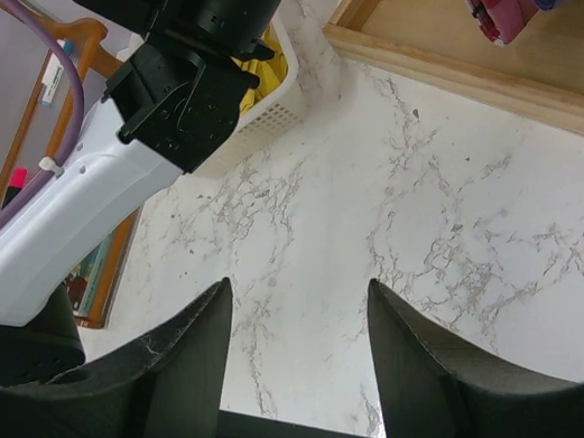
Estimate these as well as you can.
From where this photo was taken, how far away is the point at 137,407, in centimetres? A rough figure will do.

The depth is 6cm.

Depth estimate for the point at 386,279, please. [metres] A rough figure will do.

The depth is 0.50m.

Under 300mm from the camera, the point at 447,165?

no

